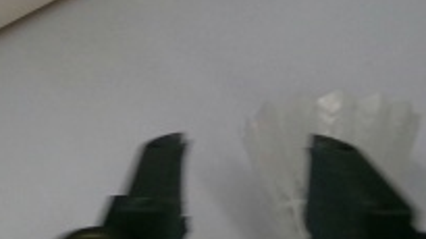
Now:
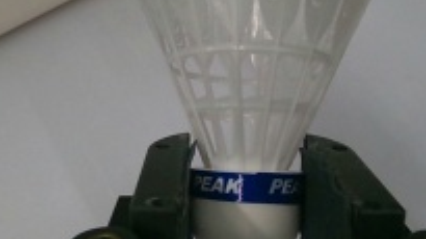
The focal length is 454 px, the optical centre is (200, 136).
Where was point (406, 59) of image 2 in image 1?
[364, 47]
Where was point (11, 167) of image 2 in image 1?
out of view
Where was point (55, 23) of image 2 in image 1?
out of view
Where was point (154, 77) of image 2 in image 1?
[103, 90]
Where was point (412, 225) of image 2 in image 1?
hidden
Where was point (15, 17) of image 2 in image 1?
out of view
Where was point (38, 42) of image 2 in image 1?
out of view
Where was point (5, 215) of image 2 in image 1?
out of view
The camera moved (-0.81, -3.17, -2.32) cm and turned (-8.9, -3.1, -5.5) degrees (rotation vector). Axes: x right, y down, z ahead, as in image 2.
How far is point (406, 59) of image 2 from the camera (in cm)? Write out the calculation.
Same point in image 1: (364, 47)
Lens distortion: small
Corrected for the turn = (364, 47) rotated by (8.9, 3.1, 5.5) degrees = (412, -13)
Shift in y = -13 - 59 = -72 px
Pixels from centre = -13 - 136 = -149 px
Depth = (focal length × move down - pixels from centre × move ahead) / shift = (454 × (-3.17) - (-149) × (-2.32)) / (-72) = (-1439.18 - 345.68) / (-72) = -1784.86 / (-72) = 24.8 cm
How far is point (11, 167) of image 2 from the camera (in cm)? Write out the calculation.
Same point in image 1: out of view, so can't triangulate
Depth by eye ≈ 23.7 cm
